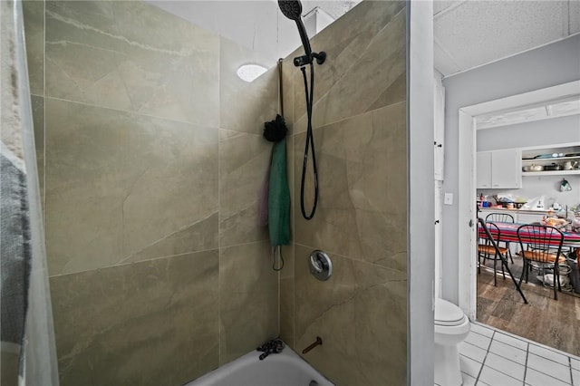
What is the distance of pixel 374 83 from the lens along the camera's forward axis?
0.92 m

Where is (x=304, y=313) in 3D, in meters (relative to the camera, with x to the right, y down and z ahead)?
(0.08, 0.62, 1.23)

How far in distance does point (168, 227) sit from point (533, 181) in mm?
6451

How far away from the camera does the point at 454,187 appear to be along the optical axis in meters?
2.30

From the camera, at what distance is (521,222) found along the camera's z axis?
14.8 ft

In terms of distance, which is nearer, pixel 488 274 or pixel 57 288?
pixel 57 288

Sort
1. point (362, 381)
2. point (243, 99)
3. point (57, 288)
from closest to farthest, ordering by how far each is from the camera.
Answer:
1. point (57, 288)
2. point (362, 381)
3. point (243, 99)

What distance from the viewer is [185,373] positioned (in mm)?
1057

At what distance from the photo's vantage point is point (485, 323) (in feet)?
7.65

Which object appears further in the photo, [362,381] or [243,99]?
[243,99]

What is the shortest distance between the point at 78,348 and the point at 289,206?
98 cm

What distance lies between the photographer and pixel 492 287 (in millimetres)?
3188

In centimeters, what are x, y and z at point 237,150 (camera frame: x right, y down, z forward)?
(-26, -21, 118)

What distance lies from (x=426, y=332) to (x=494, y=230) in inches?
147

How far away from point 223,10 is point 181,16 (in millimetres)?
229

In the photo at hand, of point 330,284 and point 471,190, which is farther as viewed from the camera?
point 471,190

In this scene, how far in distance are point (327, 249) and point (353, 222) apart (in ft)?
0.67

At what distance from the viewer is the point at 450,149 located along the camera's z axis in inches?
92.2

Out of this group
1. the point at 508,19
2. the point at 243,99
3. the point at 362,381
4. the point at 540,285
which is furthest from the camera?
the point at 540,285

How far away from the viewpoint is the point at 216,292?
113 centimetres

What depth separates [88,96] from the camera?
827mm

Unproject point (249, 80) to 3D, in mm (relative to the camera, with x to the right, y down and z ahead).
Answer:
(-207, -578, 1222)

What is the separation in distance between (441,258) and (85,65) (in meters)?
2.91
